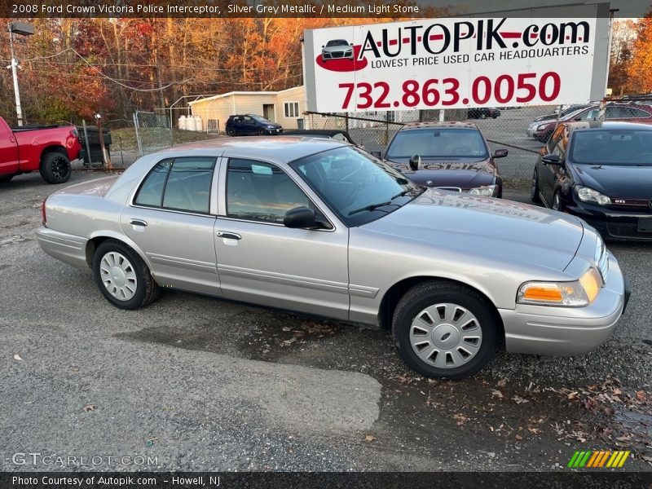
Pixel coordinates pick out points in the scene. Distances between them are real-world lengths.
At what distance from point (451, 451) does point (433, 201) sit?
81.5 inches

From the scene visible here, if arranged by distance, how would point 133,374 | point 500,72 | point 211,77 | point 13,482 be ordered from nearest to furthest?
point 13,482 < point 133,374 < point 500,72 < point 211,77

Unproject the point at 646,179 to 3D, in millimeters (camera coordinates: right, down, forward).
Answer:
(3833, -774, 5965)

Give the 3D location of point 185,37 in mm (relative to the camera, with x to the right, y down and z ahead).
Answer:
(-12112, -17869, 43000)

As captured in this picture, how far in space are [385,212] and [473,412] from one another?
5.07 ft

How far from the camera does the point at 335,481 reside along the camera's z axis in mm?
2531

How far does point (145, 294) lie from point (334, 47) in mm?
9004

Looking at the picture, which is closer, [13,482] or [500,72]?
[13,482]

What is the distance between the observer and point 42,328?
4.38 meters

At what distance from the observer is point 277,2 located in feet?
154

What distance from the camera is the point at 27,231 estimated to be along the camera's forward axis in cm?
778

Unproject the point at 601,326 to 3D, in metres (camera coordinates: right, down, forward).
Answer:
(1.66, 0.49, 3.01)

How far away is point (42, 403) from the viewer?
3.27m

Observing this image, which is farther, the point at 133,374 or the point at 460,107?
the point at 460,107

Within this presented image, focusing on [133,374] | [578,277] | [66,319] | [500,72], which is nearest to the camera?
[578,277]

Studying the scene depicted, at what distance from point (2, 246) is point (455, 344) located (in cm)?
655

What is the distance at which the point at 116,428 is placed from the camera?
9.80ft

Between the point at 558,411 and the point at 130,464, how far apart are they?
2.51 m

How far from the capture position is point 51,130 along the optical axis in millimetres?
11852

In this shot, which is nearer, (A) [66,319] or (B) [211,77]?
(A) [66,319]

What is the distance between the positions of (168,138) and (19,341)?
12.8 meters

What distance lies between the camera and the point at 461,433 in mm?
2877

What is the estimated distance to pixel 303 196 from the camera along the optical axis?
372 centimetres
